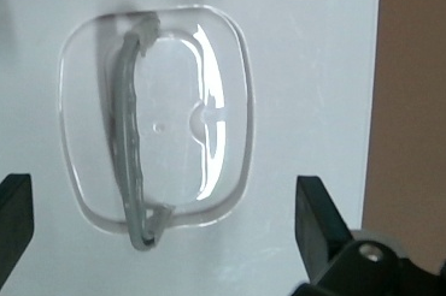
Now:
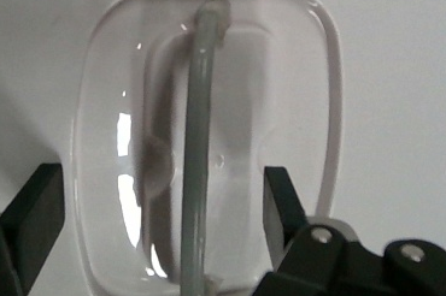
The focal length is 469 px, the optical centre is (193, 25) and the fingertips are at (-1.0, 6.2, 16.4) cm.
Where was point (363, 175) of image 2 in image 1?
[276, 134]
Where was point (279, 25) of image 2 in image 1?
[200, 32]
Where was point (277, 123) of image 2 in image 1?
[205, 99]
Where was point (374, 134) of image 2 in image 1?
[281, 104]
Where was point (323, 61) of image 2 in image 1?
[238, 54]
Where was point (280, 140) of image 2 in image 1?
[207, 111]
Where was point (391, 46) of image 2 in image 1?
[287, 40]
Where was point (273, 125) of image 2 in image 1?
[200, 101]
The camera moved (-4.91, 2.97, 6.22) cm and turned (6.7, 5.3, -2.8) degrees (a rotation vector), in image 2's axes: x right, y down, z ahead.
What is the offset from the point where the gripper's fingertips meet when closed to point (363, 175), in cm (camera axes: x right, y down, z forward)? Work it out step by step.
Same point in image 1: (276, 134)
Lens distortion: small
With the camera's turn undone = (276, 134) rotated by (-6.7, -5.3, 2.8) degrees = (227, 195)
Parallax in x = 227 - 363 = -136 px
Pixels from centre = 227 - 193 = 34 px
Depth = (focal length * move right - pixels from centre * move ahead) / parallax = (469 * (-4.91) - 34 * 6.22) / (-136) = (-2302.79 - 211.48) / (-136) = -2514.27 / (-136) = 18.5 cm
Right of the camera = (x - centre x) * depth / focal length = (363 - 193) * 18.5 / 469 = 6.7 cm
Down from the camera = (y - centre y) * depth / focal length = (175 - 25) * 18.5 / 469 = 5.9 cm
From the fingertips = (right, down, depth) - fingertips = (6.7, 5.9, 18.5) - (-1.0, 6.2, 16.4) = (7.7, -0.3, 2.1) cm
Between the fingers? no
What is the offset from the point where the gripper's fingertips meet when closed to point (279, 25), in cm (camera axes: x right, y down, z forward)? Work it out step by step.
Same point in image 1: (200, 32)
Lens distortion: small
With the camera's turn undone = (200, 32) rotated by (-6.7, -5.3, 2.8) degrees = (155, 87)
Parallax in x = 155 - 279 = -124 px
Pixels from centre = 155 - 193 = -38 px
Depth = (focal length * move right - pixels from centre * move ahead) / parallax = (469 * (-4.91) - (-38) * 6.22) / (-124) = (-2302.79 - (-236.36)) / (-124) = -2066.43 / (-124) = 16.7 cm
Right of the camera = (x - centre x) * depth / focal length = (279 - 193) * 16.7 / 469 = 3.1 cm
Down from the camera = (y - centre y) * depth / focal length = (25 - 25) * 16.7 / 469 = 0.0 cm
From the fingertips = (right, down, depth) - fingertips = (3.1, 0.0, 16.7) - (-1.0, 6.2, 16.4) = (4.1, -6.2, 0.3) cm
Between the fingers? no
